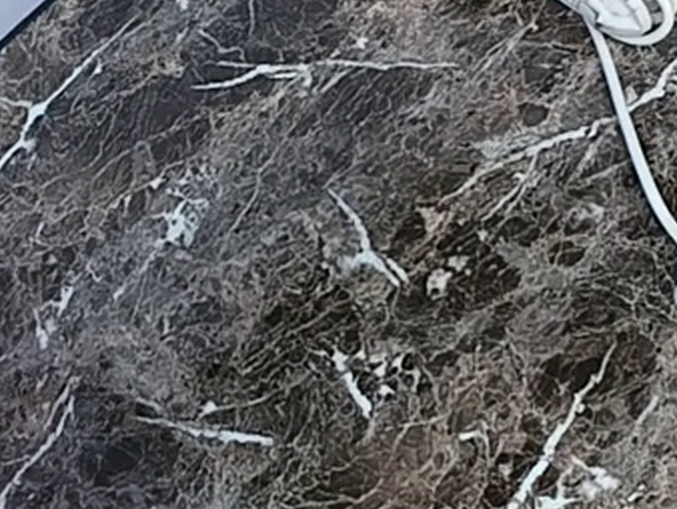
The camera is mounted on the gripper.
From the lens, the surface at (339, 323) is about 37.0 cm away.
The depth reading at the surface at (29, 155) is 45.6 cm.
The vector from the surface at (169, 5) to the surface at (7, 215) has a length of 19.0 cm.
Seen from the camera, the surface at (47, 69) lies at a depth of 47.5 cm.
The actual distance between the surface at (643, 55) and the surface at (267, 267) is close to 25.5 cm.
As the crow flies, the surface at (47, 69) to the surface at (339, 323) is 30.1 cm.
